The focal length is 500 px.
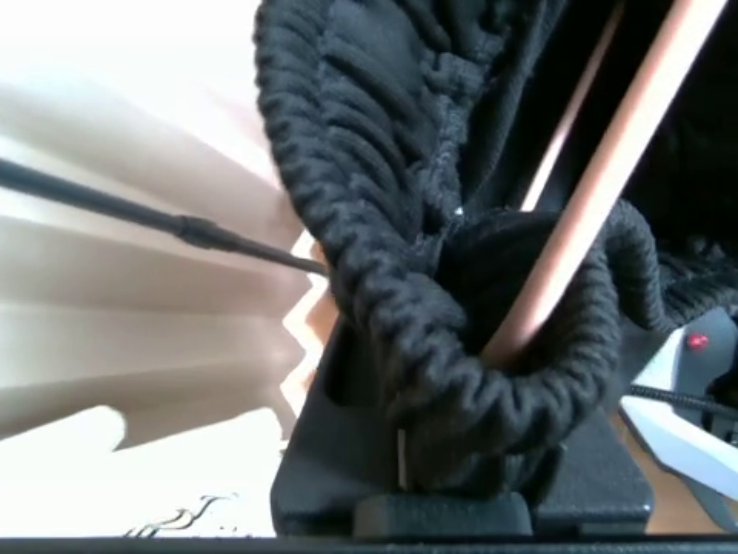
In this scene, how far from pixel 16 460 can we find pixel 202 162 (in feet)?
1.90

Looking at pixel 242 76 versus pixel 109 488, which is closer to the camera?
pixel 109 488

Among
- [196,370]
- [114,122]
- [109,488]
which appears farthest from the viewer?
[196,370]

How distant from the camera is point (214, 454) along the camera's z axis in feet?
2.66

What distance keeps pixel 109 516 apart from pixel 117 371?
0.827 ft

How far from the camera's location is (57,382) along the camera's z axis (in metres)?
0.69

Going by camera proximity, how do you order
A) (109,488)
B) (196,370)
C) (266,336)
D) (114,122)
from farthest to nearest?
(266,336) → (196,370) → (114,122) → (109,488)

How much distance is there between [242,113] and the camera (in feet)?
3.42

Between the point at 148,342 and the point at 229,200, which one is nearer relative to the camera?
the point at 148,342

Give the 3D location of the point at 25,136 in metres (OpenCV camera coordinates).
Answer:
(-0.430, -0.177, 0.650)

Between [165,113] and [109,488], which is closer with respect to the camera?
[109,488]

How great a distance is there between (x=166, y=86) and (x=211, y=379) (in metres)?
0.54

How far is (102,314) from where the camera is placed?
0.79 metres

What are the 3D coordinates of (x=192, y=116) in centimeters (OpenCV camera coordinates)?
(-31.6, -28.9, 92.2)

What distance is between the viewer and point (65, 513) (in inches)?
21.78

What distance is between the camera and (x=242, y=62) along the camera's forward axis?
1028 mm

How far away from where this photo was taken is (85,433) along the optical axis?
0.65m

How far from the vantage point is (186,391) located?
929mm

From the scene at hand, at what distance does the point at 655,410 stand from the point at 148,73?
3.469ft

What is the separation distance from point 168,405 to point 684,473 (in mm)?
928

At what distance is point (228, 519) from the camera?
2.180 ft

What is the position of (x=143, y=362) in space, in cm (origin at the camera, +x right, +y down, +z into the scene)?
(-36.6, 13.9, 83.8)

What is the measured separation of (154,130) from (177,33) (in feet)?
0.58
